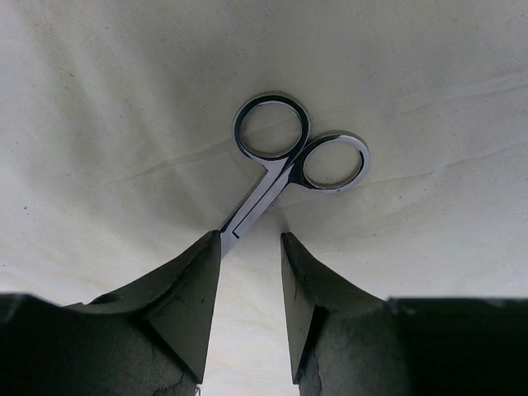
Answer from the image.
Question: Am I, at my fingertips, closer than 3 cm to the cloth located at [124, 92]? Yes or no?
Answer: no

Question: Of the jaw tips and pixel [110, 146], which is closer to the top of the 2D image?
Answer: pixel [110, 146]

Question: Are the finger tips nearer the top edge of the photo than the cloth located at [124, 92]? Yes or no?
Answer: no

